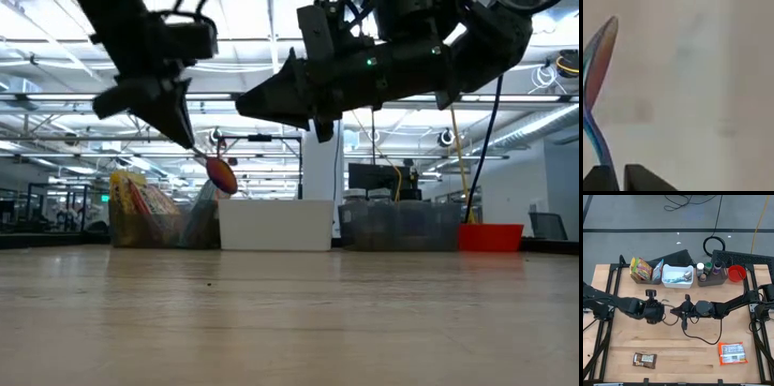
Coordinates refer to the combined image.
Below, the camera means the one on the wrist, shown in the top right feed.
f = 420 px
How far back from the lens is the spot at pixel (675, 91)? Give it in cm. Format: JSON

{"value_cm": 24.7}

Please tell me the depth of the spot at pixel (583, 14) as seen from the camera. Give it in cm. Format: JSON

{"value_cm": 27.6}

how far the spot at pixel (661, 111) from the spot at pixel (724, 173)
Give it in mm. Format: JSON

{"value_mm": 49}

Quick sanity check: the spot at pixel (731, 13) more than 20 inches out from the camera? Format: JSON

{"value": false}

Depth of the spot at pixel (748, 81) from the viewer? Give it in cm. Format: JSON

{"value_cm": 23.1}

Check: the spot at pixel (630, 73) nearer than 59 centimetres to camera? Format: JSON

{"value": true}

